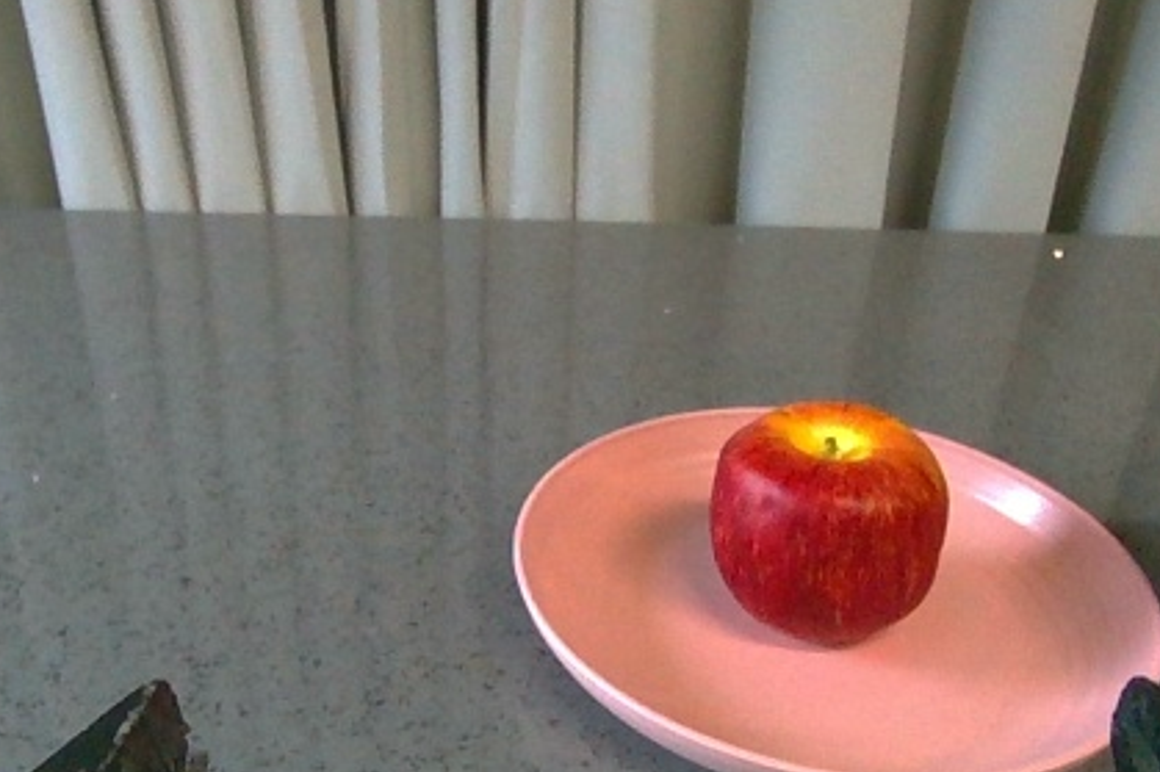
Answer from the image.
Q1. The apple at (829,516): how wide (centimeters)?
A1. ~6.8 centimetres.

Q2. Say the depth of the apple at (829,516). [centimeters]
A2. ~30.9 centimetres.

